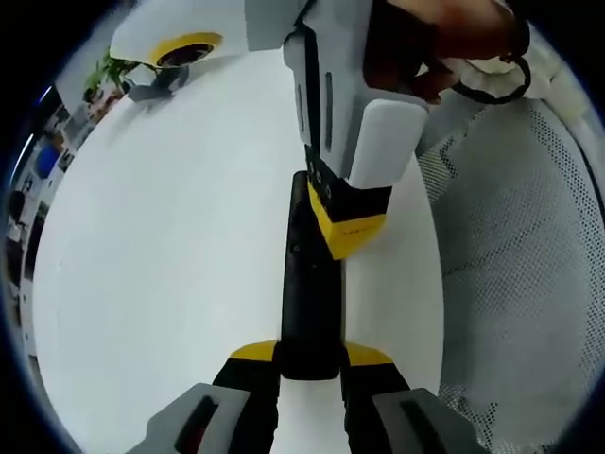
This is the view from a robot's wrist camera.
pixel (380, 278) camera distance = 13.7 cm.
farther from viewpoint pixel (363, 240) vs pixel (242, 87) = Pixel (242, 87).
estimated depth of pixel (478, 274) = 12.9 cm.
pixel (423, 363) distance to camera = 11.2 cm.
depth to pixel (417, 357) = 11.5 cm.
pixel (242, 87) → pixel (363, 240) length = 32.7 cm.
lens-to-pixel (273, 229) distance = 15.4 cm.
